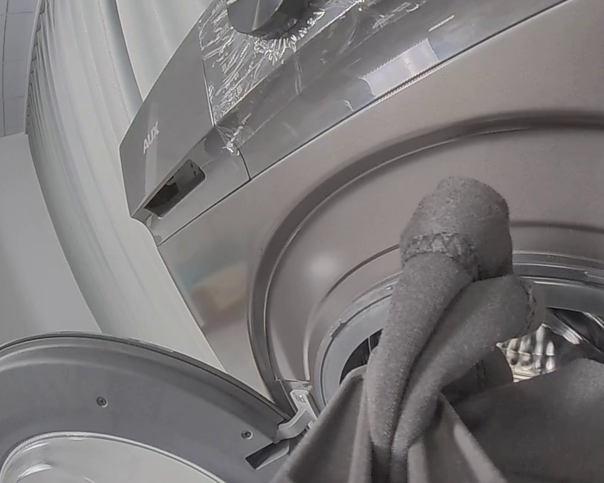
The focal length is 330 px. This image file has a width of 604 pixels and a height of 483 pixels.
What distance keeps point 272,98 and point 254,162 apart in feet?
0.146

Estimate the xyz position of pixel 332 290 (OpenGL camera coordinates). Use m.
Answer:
(0.020, -0.034, -0.222)

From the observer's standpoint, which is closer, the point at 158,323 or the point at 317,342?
the point at 317,342

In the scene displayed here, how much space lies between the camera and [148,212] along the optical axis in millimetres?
334

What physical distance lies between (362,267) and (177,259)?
0.718 feet

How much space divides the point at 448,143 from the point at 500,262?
7.3 centimetres

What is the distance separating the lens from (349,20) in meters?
0.121

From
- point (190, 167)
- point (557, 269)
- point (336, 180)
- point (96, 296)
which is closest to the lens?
point (557, 269)

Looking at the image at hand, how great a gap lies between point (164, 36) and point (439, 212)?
3.684 feet

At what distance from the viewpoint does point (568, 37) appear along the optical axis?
0.247ft

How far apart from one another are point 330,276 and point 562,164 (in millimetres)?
153

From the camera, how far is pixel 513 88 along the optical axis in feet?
0.318

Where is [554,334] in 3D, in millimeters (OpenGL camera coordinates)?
(371, -156, -392)

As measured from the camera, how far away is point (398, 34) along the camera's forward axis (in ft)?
0.374

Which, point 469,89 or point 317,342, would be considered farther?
point 317,342

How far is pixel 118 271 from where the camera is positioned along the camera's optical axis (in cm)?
201.5

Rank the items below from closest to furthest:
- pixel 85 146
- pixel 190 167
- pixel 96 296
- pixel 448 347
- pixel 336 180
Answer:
1. pixel 448 347
2. pixel 336 180
3. pixel 190 167
4. pixel 85 146
5. pixel 96 296

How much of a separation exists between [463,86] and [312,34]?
0.074 m

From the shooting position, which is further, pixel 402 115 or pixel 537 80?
pixel 402 115

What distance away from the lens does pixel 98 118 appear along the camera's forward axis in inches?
55.39

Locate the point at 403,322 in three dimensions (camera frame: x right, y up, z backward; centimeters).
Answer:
(2.1, -1.8, -6.8)

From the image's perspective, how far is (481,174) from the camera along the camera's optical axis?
0.412 feet

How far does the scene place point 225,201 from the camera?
0.238m
